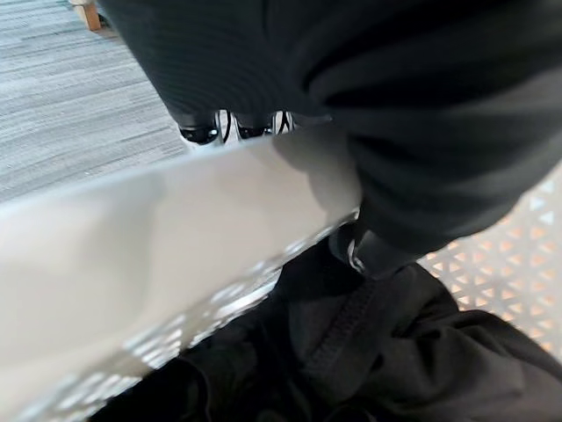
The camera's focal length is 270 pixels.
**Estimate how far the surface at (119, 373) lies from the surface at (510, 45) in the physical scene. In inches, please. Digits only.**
4.1

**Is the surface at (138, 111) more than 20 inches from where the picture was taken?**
Yes

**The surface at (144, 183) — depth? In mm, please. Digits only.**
57

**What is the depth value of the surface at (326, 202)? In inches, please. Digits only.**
3.2

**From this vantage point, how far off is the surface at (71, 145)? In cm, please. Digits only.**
67.0

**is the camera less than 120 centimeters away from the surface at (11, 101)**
Yes

